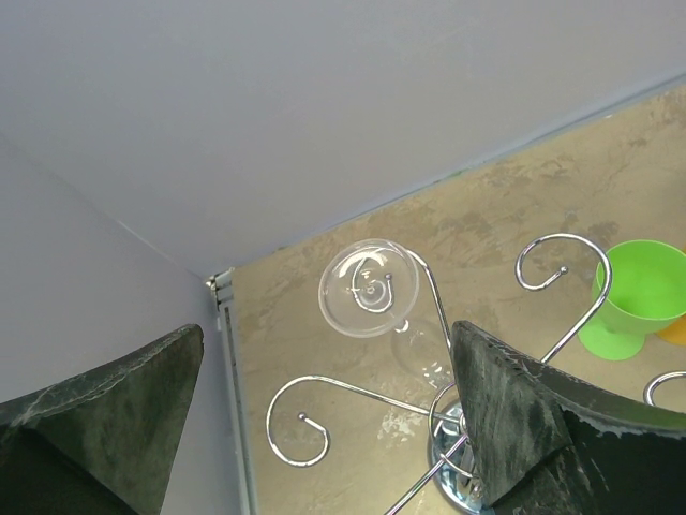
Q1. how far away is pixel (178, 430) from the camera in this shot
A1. 125 mm

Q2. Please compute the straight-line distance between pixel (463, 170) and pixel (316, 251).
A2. 289 mm

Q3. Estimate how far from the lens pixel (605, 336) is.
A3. 521 mm

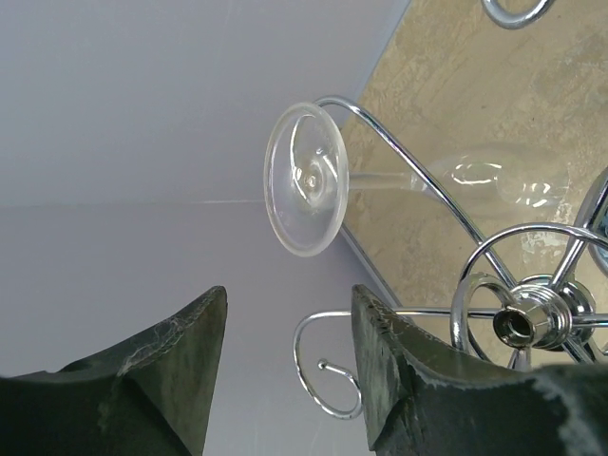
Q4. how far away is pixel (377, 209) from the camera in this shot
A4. 594 mm

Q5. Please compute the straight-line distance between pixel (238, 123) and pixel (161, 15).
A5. 178 mm

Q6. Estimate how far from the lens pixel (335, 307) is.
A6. 589 mm

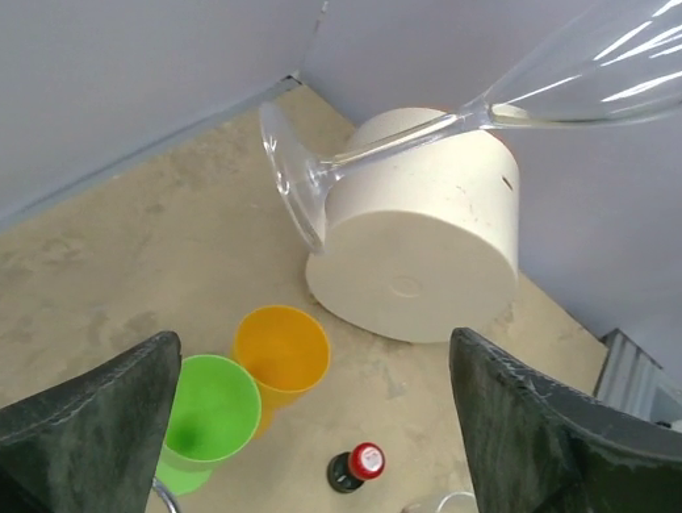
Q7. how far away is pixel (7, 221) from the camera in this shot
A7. 579 mm

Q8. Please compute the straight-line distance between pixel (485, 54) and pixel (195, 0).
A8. 422 mm

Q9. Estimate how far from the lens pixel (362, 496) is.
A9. 566 mm

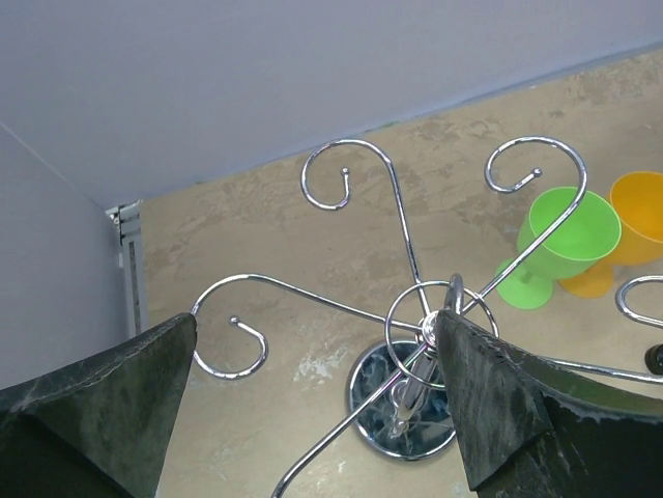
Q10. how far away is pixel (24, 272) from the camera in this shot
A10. 450 mm

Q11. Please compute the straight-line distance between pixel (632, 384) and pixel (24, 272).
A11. 718 mm

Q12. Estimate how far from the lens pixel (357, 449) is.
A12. 474 mm

